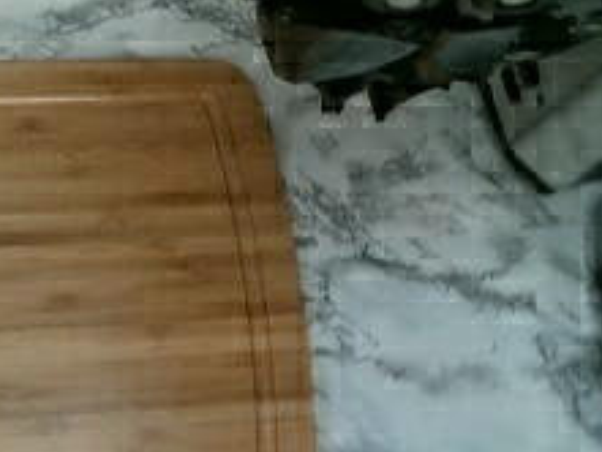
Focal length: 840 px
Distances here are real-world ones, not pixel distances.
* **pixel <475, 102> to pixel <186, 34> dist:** 5.8 inches.
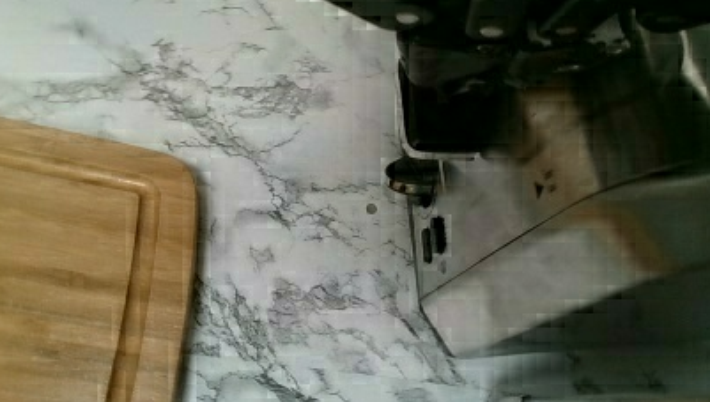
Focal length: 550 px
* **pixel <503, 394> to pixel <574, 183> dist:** 6.5 inches.
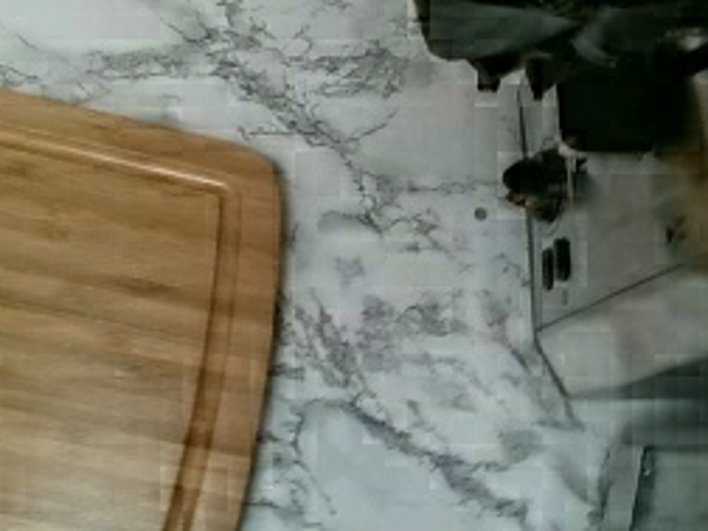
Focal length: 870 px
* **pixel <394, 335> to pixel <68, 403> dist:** 5.3 inches.
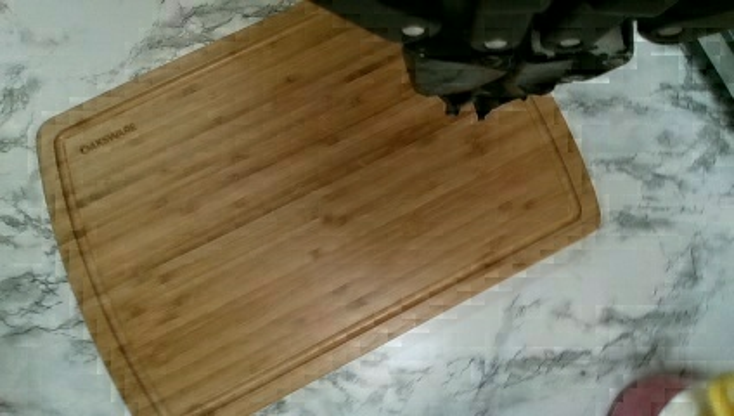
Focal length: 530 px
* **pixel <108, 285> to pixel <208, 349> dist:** 3.8 inches.
